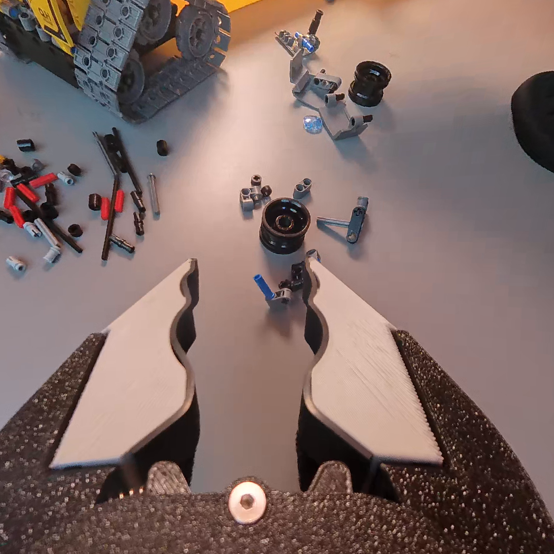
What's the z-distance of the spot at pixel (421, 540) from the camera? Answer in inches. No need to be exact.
Depth: 2 inches.
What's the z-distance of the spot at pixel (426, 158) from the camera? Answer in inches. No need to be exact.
Depth: 11 inches.
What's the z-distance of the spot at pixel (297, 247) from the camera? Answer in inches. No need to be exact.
Depth: 8 inches.
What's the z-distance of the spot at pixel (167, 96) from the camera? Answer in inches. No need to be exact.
Depth: 10 inches.
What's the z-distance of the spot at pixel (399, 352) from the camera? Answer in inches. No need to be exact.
Depth: 3 inches.
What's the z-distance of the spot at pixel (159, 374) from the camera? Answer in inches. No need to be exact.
Depth: 3 inches.
